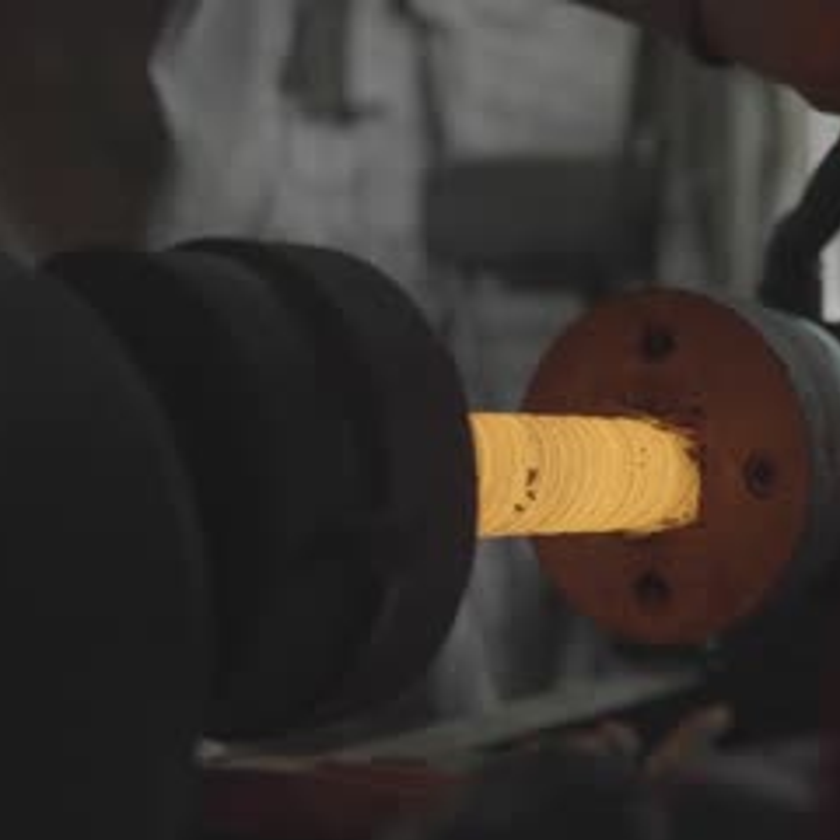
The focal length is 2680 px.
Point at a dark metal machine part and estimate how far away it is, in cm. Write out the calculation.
Pixel: (302, 467)
Opposite edges: (232, 243), (379, 705)
Size in pixels = sqrt((379 - 232)^2 + (705 - 243)^2) = 485 px
Real size: about 20.6 cm
Distance from the camera = focal length * real size / size in pixels = 2680 * 20.6 / 485 = 113.8 cm
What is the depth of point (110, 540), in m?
1.017
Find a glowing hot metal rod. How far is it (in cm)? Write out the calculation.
Pixel: (582, 477)
Opposite edges: (477, 470), (698, 481)
Size in pixels = sqrt((698 - 477)^2 + (481 - 470)^2) = 221 px
Real size: about 11.2 cm
Distance from the camera = focal length * real size / size in pixels = 2680 * 11.2 / 221 = 135.8 cm
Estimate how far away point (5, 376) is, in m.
1.015
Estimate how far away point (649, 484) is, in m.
1.405
